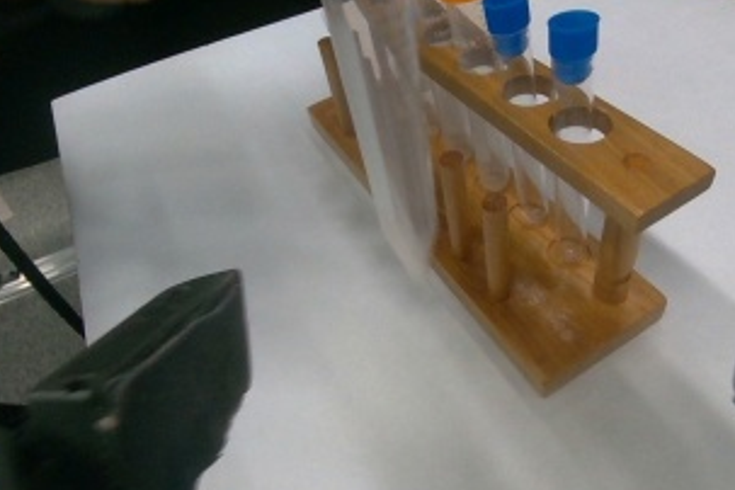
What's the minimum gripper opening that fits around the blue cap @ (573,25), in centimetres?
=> 1.5 cm.
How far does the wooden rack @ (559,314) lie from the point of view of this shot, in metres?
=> 0.223 m.
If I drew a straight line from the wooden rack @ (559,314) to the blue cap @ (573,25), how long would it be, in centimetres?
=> 11.2 cm.
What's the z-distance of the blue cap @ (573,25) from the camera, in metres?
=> 0.167 m.
